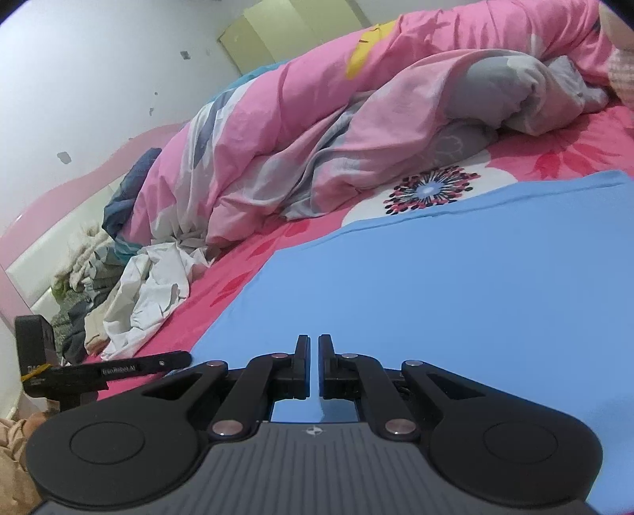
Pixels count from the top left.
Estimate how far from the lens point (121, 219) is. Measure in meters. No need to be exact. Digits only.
0.59

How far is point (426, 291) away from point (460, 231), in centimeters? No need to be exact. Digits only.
8

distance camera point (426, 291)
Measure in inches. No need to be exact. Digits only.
9

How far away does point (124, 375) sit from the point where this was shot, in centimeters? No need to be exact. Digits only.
22

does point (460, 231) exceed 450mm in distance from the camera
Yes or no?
No

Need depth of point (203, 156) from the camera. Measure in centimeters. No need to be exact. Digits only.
52

